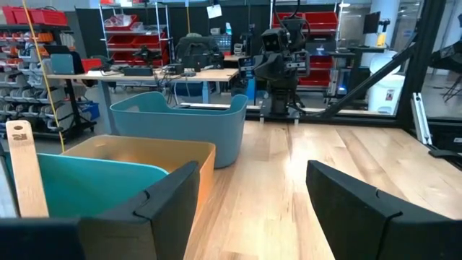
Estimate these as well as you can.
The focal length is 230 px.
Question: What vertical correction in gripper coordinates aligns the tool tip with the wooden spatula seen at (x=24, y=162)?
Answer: 2.4 inches down

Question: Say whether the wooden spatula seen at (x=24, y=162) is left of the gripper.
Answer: yep

